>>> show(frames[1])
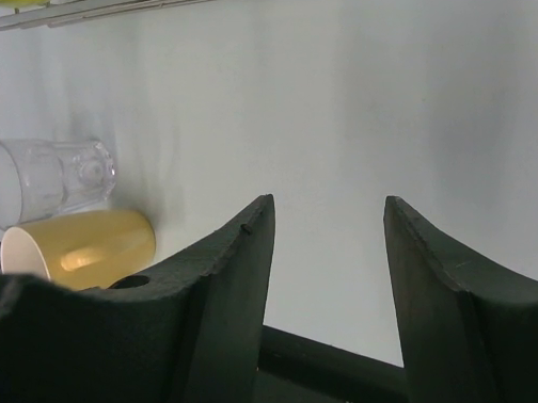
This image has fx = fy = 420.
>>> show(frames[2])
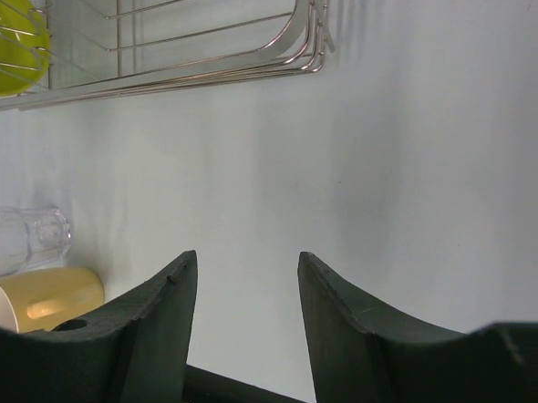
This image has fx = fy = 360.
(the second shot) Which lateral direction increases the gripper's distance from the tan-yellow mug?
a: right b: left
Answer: a
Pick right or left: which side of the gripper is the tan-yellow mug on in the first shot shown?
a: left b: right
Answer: a
